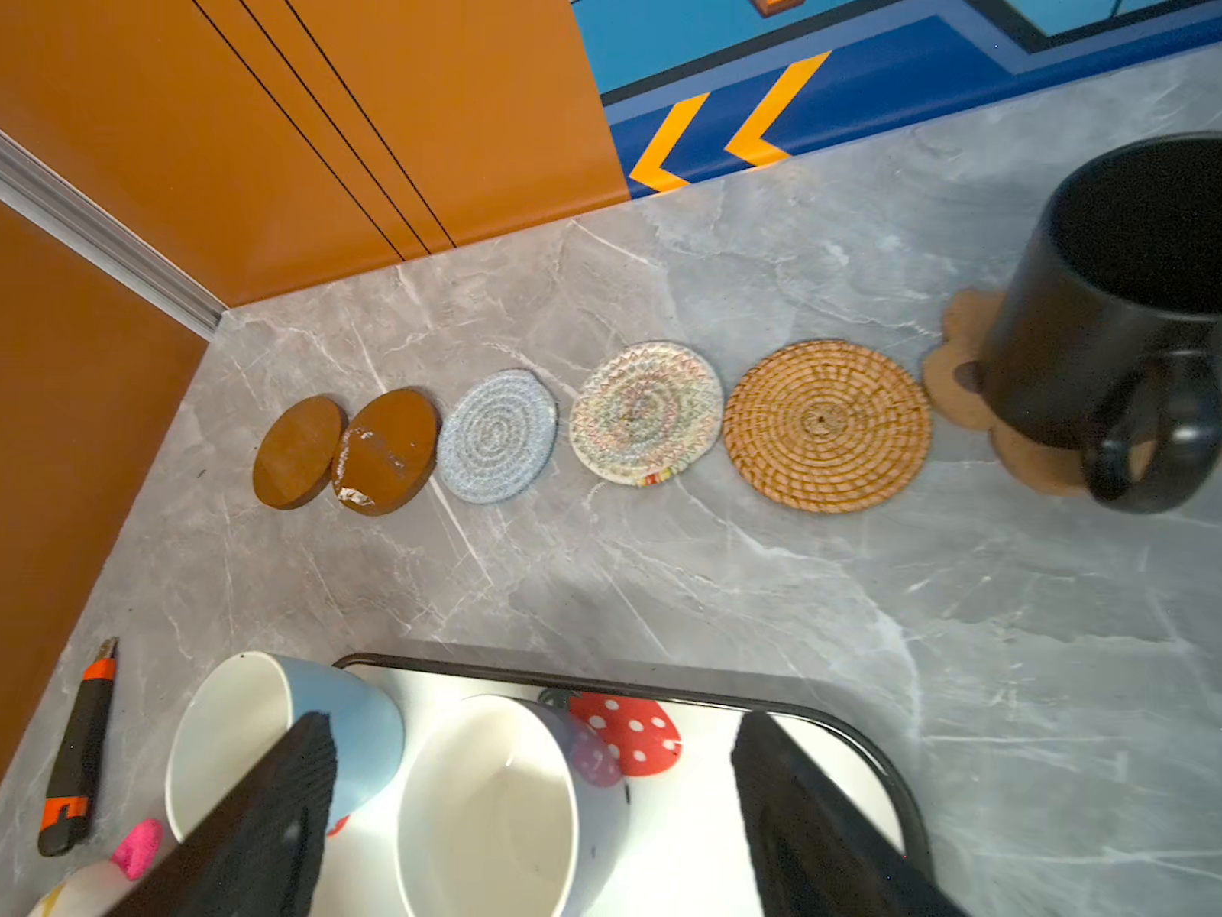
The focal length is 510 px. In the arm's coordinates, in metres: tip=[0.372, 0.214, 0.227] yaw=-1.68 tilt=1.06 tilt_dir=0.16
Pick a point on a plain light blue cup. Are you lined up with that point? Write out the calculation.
Plain light blue cup: at (255, 695)
Where the gripper would land if it went straight down: (712, 754)
Offset right in the image ≈ -0.234 m
Offset up in the image ≈ 0.029 m
Image right, in the arm's axes = (cos(yaw), sin(yaw)) = (cos(-1.68), sin(-1.68)) = (-0.109, -0.994)
Image up, in the arm's axes = (-sin(yaw), cos(yaw)) = (0.994, -0.109)
Move = offset right × image right + offset up × image up = -0.234 × (-0.109, -0.994) + 0.029 × (0.994, -0.109) = (0.054, 0.229) m
Goal = tip + move = (0.372, 0.214) + (0.054, 0.229) = (0.426, 0.443) m
Length of the move = √(0.054² + 0.229²) = 0.235 m
Lined up (within 0.02 m)? 0.235 ≥ 0.02, so no
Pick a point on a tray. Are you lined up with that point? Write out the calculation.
Tray: at (683, 870)
Where the gripper would land if it went straight down: (712, 754)
Offset right in the image ≈ -0.021 m
Offset up in the image ≈ -0.045 m
Image right, in the arm's axes = (cos(yaw), sin(yaw)) = (cos(-1.68), sin(-1.68)) = (-0.109, -0.994)
Image up, in the arm's axes = (-sin(yaw), cos(yaw)) = (0.994, -0.109)
Move = offset right × image right + offset up × image up = -0.021 × (-0.109, -0.994) + (-0.045) × (0.994, -0.109) = (-0.042, 0.026) m
Goal = tip + move = (0.372, 0.214) + (-0.042, 0.026) = (0.330, 0.240) m
Length of the move = √((-0.042)² + 0.026²) = 0.049 m
Lined up (within 0.02 m)? 0.049 ≥ 0.02, so no
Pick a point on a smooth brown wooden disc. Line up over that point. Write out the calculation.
Smooth brown wooden disc: at (387, 447)
Where the gripper would land if it went straight down: (712, 754)
Offset right in the image ≈ -0.231 m
Offset up in the image ≈ 0.217 m
Image right, in the arm's axes = (cos(yaw), sin(yaw)) = (cos(-1.68), sin(-1.68)) = (-0.109, -0.994)
Image up, in the arm's axes = (-sin(yaw), cos(yaw)) = (0.994, -0.109)
Move = offset right × image right + offset up × image up = -0.231 × (-0.109, -0.994) + 0.217 × (0.994, -0.109) = (0.241, 0.206) m
Goal = tip + move = (0.372, 0.214) + (0.241, 0.206) = (0.613, 0.420) m
Length of the move = √(0.241² + 0.206²) = 0.317 m
Lined up before the move (within 0.02 m)? 0.317 ≥ 0.02, so no
